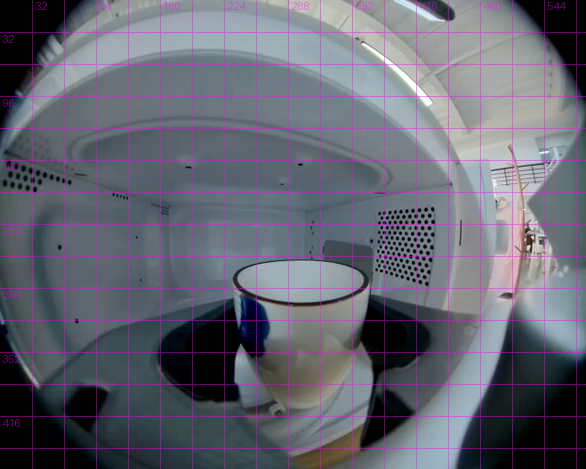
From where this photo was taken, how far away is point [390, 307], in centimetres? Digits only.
7.1

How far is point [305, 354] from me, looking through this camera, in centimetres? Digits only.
6.1

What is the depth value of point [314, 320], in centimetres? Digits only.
6.0

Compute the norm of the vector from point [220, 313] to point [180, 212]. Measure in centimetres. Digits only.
25.5

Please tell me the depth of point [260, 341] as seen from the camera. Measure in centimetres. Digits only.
6.5

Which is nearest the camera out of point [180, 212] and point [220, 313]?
point [220, 313]

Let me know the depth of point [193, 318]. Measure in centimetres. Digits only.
6.1

